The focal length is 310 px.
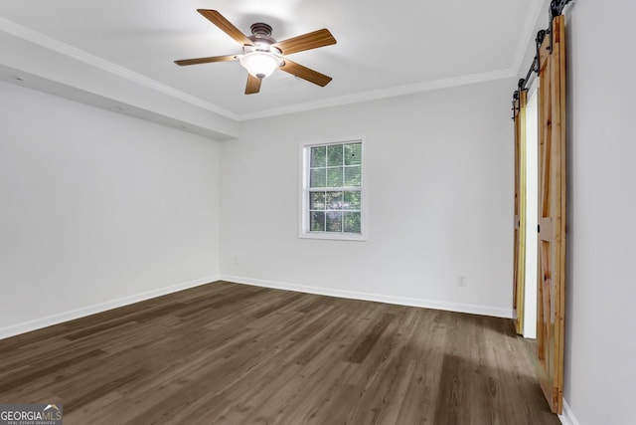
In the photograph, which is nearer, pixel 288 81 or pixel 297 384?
pixel 297 384

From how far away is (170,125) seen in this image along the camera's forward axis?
4430 millimetres

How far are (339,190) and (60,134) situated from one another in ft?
10.7

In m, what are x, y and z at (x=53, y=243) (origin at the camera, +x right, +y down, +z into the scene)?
(-2.76, 0.32, 3.26)

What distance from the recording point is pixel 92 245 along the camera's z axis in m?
3.60

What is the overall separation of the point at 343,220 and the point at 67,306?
3368 millimetres

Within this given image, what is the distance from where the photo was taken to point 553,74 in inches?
68.7

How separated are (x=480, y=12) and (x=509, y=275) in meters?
2.57

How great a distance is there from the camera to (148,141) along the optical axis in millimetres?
4215

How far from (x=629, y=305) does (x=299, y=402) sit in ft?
5.56

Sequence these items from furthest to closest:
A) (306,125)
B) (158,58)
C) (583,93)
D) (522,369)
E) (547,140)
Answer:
(306,125), (158,58), (522,369), (547,140), (583,93)

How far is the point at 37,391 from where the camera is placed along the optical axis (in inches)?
80.2

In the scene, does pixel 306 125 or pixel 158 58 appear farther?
pixel 306 125

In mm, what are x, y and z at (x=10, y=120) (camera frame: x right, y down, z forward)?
(-2900, -862, 2953)

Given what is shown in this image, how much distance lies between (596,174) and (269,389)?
216cm

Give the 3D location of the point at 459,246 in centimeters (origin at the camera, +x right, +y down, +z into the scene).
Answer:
(164, 39, 363)

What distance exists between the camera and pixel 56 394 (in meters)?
2.01

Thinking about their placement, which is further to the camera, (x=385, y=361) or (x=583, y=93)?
(x=385, y=361)

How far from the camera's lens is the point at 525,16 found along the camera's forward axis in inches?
97.6

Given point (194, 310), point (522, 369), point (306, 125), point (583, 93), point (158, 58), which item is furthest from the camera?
point (306, 125)

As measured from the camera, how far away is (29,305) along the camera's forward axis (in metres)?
3.08

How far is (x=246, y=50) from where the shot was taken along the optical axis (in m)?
2.61

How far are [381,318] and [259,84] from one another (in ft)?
8.97
